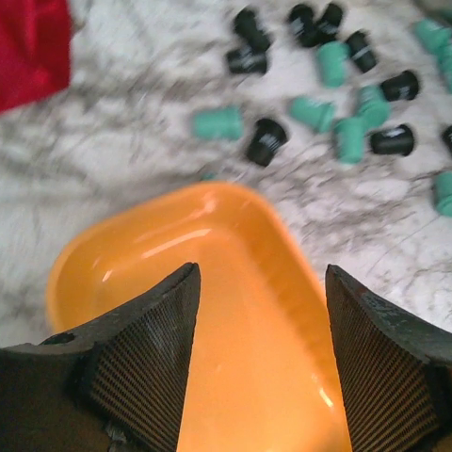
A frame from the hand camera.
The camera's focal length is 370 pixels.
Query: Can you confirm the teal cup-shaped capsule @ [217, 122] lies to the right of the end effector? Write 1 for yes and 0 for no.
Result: 0
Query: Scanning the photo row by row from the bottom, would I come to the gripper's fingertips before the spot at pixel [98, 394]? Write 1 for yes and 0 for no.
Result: 0
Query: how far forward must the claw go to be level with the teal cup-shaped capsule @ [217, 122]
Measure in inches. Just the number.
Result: 8.3
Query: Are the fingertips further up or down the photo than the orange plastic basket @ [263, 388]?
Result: up
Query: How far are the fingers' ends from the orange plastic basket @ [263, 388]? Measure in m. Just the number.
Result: 0.179
